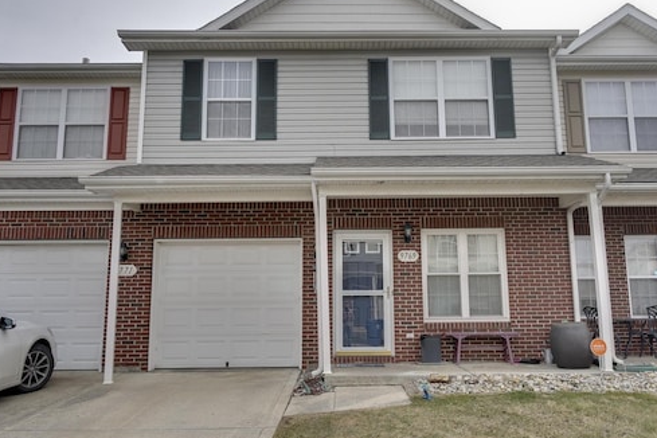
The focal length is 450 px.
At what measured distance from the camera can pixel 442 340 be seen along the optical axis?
729 cm

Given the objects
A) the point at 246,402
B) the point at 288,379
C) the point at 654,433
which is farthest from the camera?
the point at 288,379

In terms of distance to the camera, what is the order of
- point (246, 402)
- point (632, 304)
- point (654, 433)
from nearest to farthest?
point (654, 433) → point (246, 402) → point (632, 304)

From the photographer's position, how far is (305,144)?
26.1ft

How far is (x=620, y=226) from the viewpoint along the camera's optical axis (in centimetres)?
792

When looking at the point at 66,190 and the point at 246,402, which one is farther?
the point at 66,190

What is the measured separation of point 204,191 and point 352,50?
3.76 m

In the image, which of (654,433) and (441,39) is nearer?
(654,433)

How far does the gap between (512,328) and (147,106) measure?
7.39 meters

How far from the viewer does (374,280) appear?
7537mm

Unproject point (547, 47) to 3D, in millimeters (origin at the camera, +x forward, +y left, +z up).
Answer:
(7983, -3955, 3087)

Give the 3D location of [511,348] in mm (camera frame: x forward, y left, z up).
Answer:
(7167, -2997, -2124)

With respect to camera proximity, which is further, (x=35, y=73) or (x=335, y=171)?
(x=35, y=73)

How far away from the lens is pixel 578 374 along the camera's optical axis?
613 centimetres

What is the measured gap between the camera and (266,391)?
5.95 metres

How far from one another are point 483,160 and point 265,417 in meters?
4.87

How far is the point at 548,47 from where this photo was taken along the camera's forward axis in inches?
314

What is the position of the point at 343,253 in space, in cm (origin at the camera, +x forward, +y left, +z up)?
(762, -26, -59)

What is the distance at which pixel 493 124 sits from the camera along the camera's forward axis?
790 centimetres

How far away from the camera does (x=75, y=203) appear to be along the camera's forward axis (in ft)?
25.3

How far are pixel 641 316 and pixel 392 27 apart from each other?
23.0ft

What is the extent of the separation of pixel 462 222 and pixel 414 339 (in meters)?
2.14

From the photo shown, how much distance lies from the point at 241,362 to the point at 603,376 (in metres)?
5.50
